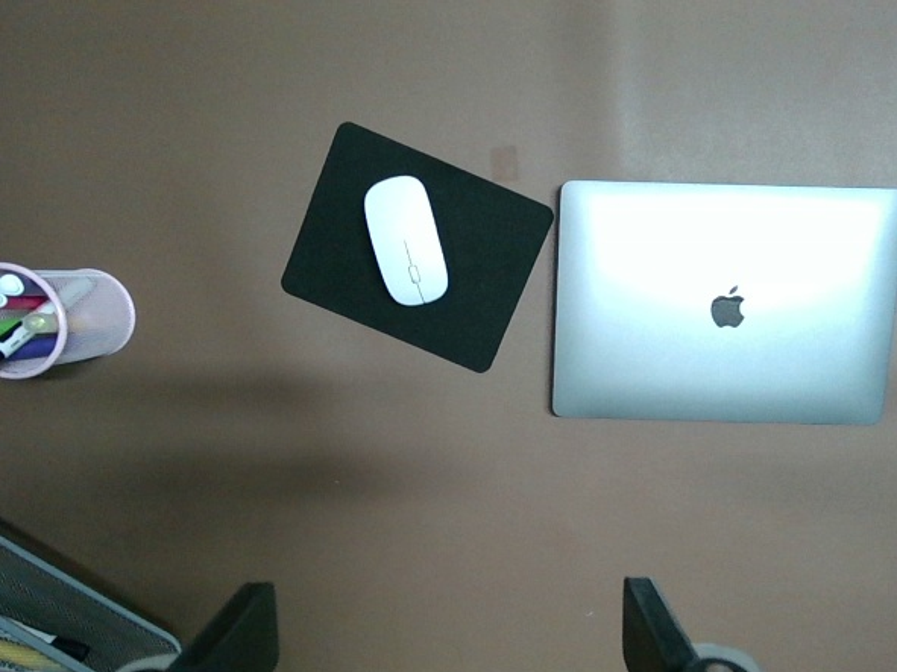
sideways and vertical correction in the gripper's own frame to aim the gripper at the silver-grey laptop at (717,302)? 21.1 centimetres right, 9.1 centimetres up.
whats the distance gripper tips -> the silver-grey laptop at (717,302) 43.4 centimetres.
